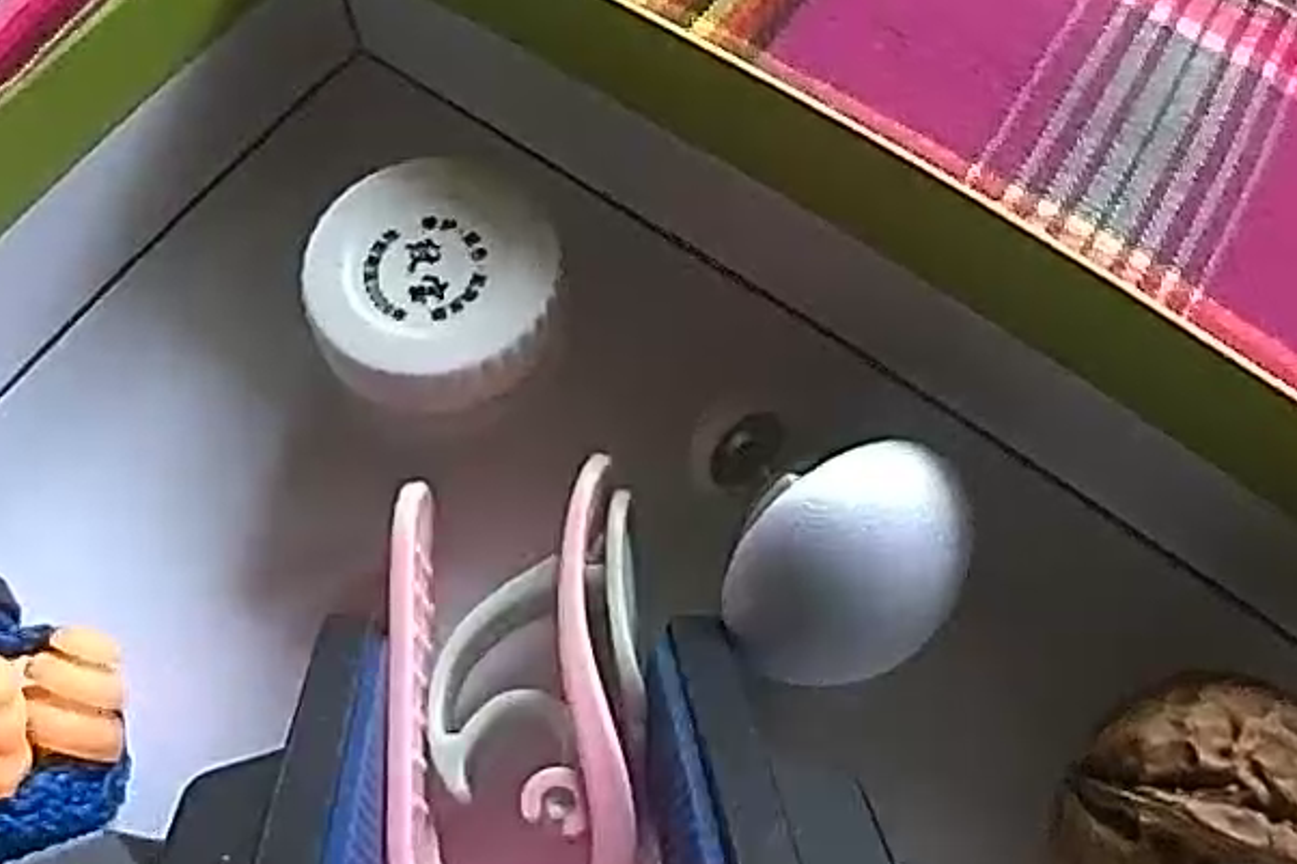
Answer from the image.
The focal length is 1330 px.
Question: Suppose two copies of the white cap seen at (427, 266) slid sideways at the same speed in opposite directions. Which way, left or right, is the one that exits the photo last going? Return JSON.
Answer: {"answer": "right"}

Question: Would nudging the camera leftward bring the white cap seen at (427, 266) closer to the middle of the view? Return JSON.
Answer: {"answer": "yes"}

